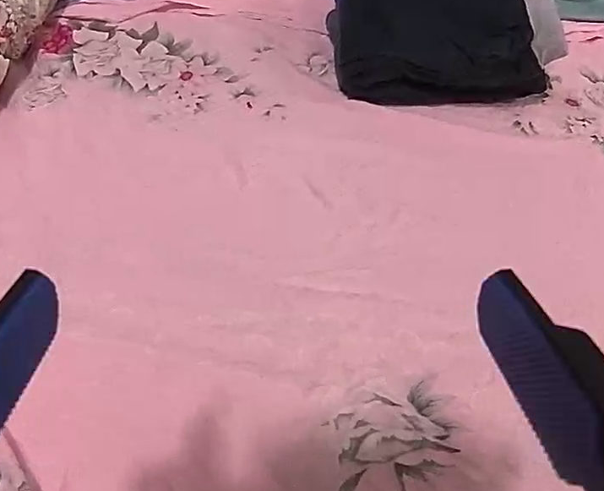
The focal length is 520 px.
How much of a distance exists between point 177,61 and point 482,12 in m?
0.35

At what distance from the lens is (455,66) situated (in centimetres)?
47.8

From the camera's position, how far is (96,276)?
1.155ft

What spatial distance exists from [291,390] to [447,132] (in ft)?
1.02

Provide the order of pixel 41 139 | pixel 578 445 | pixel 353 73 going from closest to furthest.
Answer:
pixel 578 445 < pixel 41 139 < pixel 353 73

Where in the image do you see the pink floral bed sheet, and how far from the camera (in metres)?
(266, 215), 0.407 metres

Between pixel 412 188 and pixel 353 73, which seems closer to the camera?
pixel 412 188

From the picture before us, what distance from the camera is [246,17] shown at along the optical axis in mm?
619

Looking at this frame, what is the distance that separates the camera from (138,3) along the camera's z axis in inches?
24.31

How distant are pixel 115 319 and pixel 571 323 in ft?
1.03

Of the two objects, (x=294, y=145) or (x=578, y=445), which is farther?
(x=294, y=145)

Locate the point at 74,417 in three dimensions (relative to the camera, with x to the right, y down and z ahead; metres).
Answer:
(-0.129, 0.107, 0.276)

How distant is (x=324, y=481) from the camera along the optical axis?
0.860 feet

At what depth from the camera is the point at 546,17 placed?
0.46 metres

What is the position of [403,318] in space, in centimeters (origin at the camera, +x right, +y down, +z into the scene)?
(6.8, 5.0, 34.4)

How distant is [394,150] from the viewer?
0.47 metres

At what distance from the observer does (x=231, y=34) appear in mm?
597

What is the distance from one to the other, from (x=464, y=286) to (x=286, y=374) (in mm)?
144
